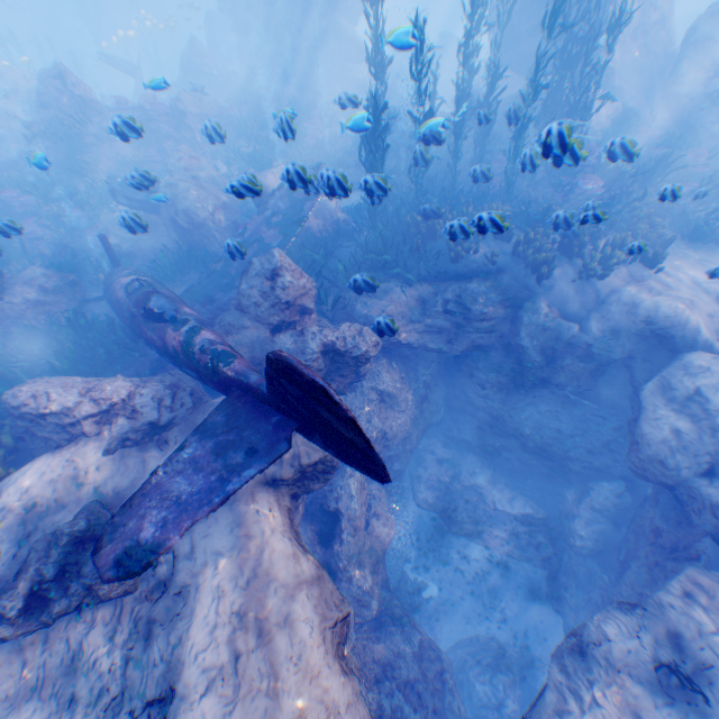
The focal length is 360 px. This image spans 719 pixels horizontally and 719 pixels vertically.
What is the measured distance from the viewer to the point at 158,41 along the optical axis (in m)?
49.4

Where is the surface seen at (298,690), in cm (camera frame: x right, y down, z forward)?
(-68, 370, 402)

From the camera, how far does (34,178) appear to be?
1653cm

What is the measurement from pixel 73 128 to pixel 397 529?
2484cm

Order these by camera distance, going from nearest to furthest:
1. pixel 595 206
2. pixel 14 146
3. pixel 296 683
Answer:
pixel 296 683 → pixel 595 206 → pixel 14 146

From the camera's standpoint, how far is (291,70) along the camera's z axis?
26953 mm

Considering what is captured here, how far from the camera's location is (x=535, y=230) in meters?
10.2

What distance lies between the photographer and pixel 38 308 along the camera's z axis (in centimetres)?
979

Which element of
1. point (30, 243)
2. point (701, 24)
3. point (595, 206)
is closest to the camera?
point (595, 206)

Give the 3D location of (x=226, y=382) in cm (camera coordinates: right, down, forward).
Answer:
(-212, 37, 572)

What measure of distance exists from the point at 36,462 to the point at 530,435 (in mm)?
11763

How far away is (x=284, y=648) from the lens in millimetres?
4254

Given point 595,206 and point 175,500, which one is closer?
point 175,500

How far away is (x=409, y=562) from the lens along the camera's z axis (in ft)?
69.8

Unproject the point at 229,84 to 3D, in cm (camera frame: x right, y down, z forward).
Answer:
(-934, -1977, 2588)

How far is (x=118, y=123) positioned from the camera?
771cm

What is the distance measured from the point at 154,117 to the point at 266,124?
5572mm

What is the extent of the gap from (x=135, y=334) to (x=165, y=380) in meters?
2.20

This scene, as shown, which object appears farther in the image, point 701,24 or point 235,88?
point 235,88

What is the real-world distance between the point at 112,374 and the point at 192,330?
11.3 ft

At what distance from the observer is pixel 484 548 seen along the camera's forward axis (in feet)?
53.0

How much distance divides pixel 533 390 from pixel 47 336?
43.9 feet

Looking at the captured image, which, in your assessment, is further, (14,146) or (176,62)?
(176,62)
